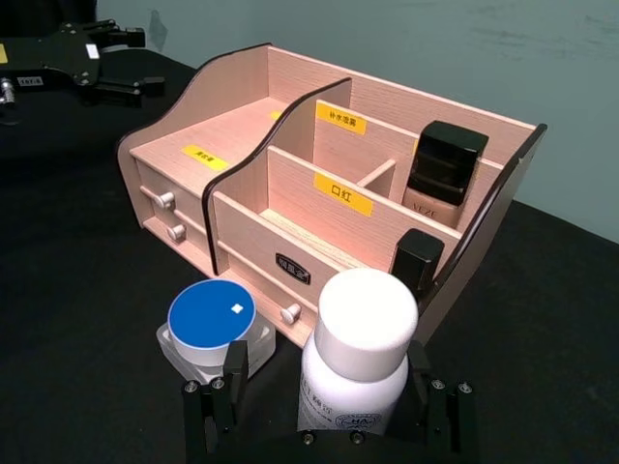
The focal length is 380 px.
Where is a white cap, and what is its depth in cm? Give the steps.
Position in the image: (366, 326)
Opposite edges: (342, 375), (383, 271)
Size in pixels = √((383 − 342)² + (375 − 271)²) = 112 px
True size ≈ 4.1 cm
Depth = focal length × true size / size in pixels = 380 × 4.1 / 112 = 13.9 cm
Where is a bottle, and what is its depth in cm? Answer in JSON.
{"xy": [355, 362], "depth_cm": 13.2}
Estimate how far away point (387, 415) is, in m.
0.15
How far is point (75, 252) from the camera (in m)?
0.34
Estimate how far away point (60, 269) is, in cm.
32.9
